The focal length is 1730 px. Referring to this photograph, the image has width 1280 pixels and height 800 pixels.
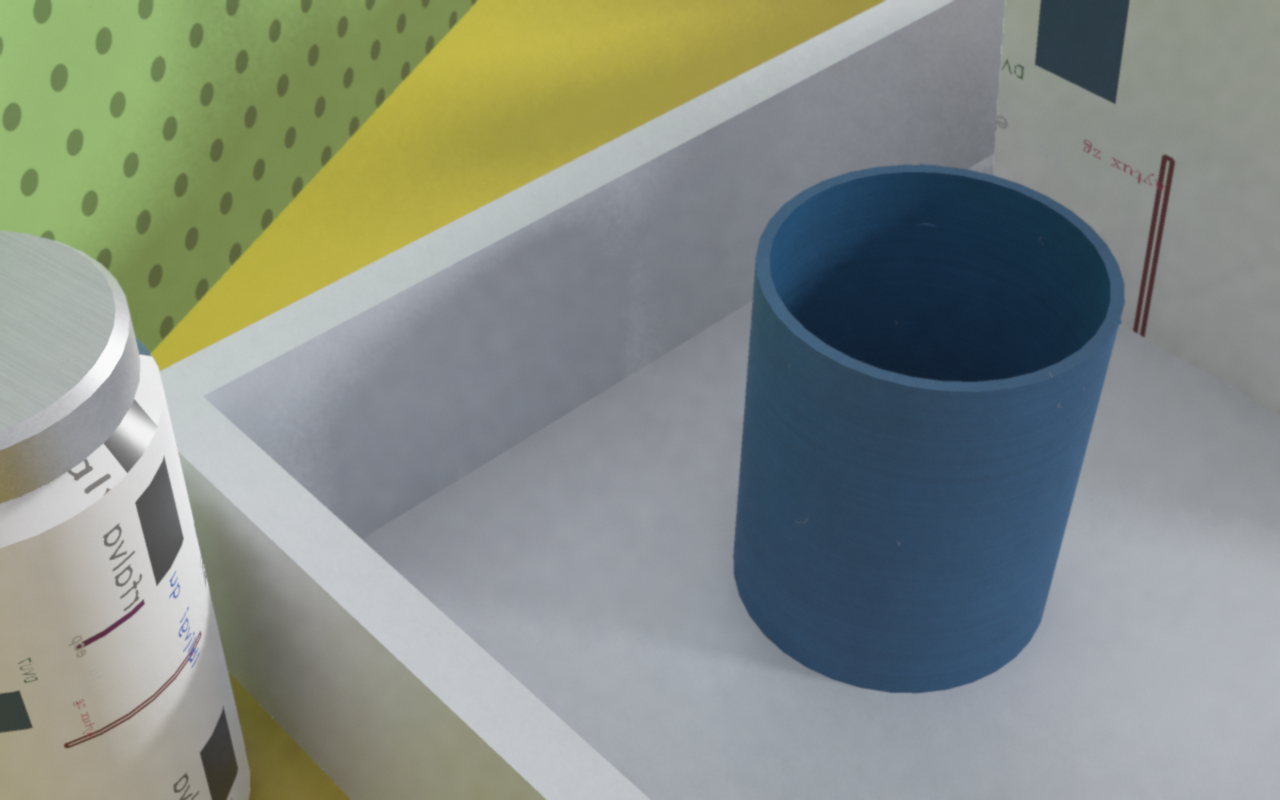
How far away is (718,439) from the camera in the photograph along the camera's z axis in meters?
0.483

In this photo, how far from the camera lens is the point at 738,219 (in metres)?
0.500

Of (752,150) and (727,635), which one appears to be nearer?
(727,635)

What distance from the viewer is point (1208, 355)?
502 mm

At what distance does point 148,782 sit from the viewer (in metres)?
0.343

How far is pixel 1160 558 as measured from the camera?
452 mm

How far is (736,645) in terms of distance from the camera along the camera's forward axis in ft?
1.405

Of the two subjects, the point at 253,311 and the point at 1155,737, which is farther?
the point at 253,311

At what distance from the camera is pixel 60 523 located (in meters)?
0.291

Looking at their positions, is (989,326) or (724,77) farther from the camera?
(724,77)

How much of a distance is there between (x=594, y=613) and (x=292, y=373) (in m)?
0.097

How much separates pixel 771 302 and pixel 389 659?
11.1 cm

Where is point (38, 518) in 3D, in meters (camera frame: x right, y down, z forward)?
(-0.101, 0.020, 0.290)

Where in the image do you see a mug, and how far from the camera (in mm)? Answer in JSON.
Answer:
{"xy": [905, 472], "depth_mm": 369}

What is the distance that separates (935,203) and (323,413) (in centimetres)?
15.5

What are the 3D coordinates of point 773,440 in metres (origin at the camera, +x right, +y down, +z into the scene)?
(0.030, 0.009, 0.390)

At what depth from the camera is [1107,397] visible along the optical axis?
0.498m

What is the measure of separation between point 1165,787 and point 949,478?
9.6cm
